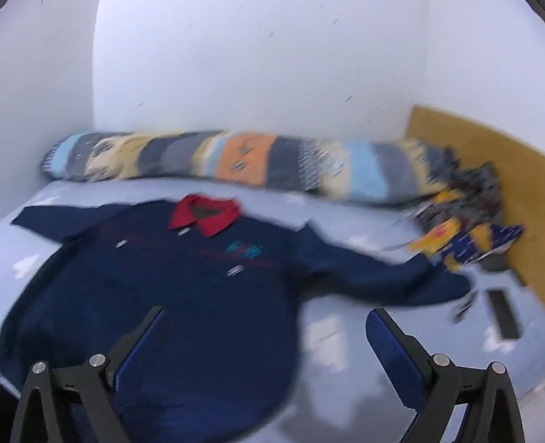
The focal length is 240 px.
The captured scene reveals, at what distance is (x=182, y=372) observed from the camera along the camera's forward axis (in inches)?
9.40

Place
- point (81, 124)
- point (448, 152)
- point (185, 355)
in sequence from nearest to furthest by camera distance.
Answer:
point (185, 355), point (448, 152), point (81, 124)

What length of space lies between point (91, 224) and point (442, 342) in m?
0.767

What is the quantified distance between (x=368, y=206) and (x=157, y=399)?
72.0 centimetres

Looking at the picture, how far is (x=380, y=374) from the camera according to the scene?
0.263 m

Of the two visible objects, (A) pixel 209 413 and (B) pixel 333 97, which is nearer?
(A) pixel 209 413

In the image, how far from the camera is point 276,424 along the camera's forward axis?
205 mm

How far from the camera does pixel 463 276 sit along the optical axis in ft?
1.384

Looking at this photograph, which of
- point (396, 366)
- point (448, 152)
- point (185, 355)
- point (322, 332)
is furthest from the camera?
point (448, 152)

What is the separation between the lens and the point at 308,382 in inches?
9.96

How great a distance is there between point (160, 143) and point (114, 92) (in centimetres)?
81.1

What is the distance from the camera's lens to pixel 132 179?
28.32 inches

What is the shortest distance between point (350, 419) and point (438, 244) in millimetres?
495

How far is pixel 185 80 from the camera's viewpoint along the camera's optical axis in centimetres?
107.8

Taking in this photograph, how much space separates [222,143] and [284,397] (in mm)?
744

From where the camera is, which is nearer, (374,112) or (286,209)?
(286,209)

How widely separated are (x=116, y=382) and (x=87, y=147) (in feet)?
3.538

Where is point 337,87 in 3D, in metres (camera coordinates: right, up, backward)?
(0.329, 0.687, -1.070)

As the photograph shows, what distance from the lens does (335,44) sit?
0.942 metres

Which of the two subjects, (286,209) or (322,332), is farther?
(286,209)

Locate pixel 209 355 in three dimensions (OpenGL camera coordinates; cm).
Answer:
(-8.0, -16.8, -26.5)

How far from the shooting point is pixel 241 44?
3.194 ft

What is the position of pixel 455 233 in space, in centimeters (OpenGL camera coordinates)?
(48.2, -2.1, -50.2)
